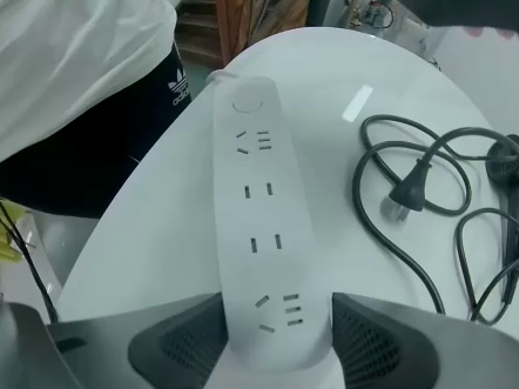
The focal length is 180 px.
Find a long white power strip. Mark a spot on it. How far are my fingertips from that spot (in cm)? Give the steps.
Where the fingertips would meet: pixel (263, 289), depth: about 10.7 cm
Long white power strip: pixel (276, 301), depth: about 9.4 cm
Ahead = object depth - fingertip depth = 9.4 - 10.7 = -1.3 cm
Right of the fingertips: about 0.8 cm
Down from the fingertips: about 0.2 cm
Distance = sqrt(ahead^2 + right^2 + down^2) = sqrt((-1.3)^2 + 0.8^2 + 0.2^2) = 1.5 cm
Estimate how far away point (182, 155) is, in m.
0.14
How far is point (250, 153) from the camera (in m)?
0.11
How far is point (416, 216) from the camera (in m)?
0.14
